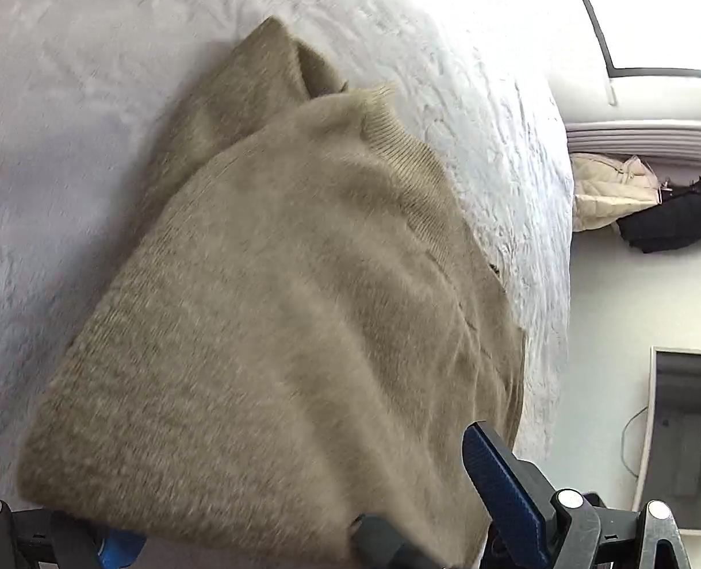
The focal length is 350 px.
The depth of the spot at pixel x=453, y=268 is 29 centimetres.
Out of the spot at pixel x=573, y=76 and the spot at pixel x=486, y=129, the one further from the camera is the spot at pixel x=573, y=76.
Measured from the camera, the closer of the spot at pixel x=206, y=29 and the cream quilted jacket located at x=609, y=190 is the spot at pixel x=206, y=29.
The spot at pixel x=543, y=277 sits 63 centimetres from the camera.
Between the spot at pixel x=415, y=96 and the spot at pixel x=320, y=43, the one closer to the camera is the spot at pixel x=320, y=43.
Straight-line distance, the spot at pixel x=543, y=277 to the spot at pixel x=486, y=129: 32 centimetres.
